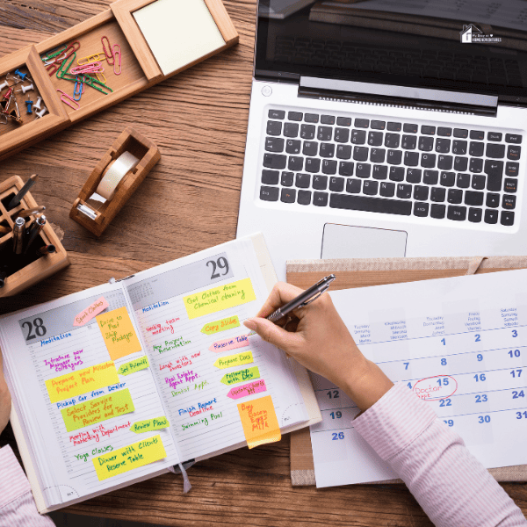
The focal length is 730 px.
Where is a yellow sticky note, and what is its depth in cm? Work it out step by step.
Position in the image: (129, 458)
Edges: (95, 470), (162, 445)
Size in the image = √((162 - 95)² + (470 - 445)²) = 72 px
Real size ≈ 7.6 cm
Depth = focal length × real size / size in the image = 730 × 7.6 / 72 = 77.1 cm
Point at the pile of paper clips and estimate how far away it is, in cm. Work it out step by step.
Position in the image: (83, 68)
Edges: (49, 75), (120, 61)
Size in the image = √((120 - 49)² + (75 - 61)²) = 72 px
Real size ≈ 8.1 cm
Depth = focal length × real size / size in the image = 730 × 8.1 / 72 = 82.1 cm
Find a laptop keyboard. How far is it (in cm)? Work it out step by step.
Position in the image: (390, 167)
Edges: (263, 155), (516, 181)
Size in the image = √((516 - 263)² + (181 - 155)²) = 254 px
Real size ≈ 28.5 cm
Depth = focal length × real size / size in the image = 730 × 28.5 / 254 = 81.9 cm
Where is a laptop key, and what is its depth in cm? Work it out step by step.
Position in the image: (371, 205)
Edges: (329, 200), (411, 208)
Size in the image = √((411 - 329)² + (208 - 200)²) = 82 px
Real size ≈ 9.1 cm
Depth = focal length × real size / size in the image = 730 × 9.1 / 82 = 81.0 cm
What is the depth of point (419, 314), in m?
0.80
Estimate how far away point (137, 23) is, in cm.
80.5
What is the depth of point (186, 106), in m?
0.82
